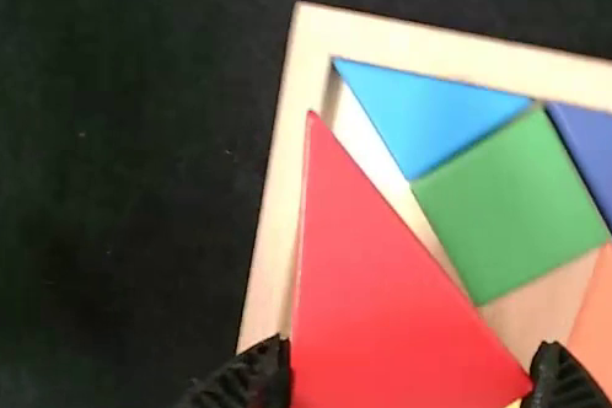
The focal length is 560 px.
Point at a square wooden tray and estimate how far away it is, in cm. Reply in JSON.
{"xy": [449, 48], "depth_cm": 13.5}
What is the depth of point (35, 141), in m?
0.166
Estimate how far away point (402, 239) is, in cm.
12.3
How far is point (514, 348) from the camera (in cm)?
14.8
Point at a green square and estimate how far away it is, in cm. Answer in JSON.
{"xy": [510, 202], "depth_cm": 13.8}
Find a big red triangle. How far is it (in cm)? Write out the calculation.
Position in the image: (375, 349)
Opposite edges: (291, 332), (502, 344)
Apparent span = √((502 - 291)² + (344 - 332)²) = 211 px
True span ≈ 4.7 cm
Depth = focal length · true span / apparent span = 560 · 4.7 / 211 = 12.5 cm
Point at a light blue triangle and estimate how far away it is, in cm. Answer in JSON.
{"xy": [430, 109], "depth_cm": 13.8}
